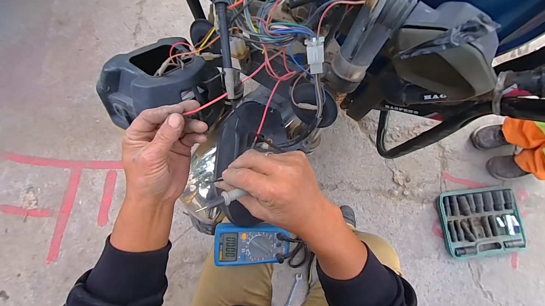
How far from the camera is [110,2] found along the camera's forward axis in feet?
3.439

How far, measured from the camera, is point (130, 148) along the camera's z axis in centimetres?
28.2

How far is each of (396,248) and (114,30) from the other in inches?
58.34

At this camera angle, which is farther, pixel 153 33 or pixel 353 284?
pixel 153 33

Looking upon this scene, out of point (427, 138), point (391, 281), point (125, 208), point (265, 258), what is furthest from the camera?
point (427, 138)

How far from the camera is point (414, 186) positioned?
958mm

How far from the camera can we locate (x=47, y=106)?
939mm

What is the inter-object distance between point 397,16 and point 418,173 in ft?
3.121

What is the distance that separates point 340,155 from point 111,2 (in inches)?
48.04

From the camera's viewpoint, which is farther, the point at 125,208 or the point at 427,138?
the point at 427,138

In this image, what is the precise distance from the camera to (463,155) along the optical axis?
0.989 meters

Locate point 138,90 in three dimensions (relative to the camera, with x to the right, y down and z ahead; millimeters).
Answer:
(-195, -92, 341)

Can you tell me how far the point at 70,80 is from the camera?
93.6 centimetres

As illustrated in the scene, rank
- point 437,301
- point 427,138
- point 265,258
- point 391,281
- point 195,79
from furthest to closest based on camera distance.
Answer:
point 437,301 > point 427,138 > point 265,258 > point 195,79 > point 391,281

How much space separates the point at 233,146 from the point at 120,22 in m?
1.062

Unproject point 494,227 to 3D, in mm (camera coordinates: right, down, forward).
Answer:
(871, 294, 918)

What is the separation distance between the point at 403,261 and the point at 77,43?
5.171ft

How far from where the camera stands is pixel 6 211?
0.860 m

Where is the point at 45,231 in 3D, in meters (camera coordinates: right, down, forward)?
(-0.841, 0.291, 0.866)

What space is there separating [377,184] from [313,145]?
0.615 metres

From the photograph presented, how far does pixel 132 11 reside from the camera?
1040mm

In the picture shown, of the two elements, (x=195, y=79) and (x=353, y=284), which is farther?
(x=195, y=79)

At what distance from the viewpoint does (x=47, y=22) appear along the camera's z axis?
96.7 cm
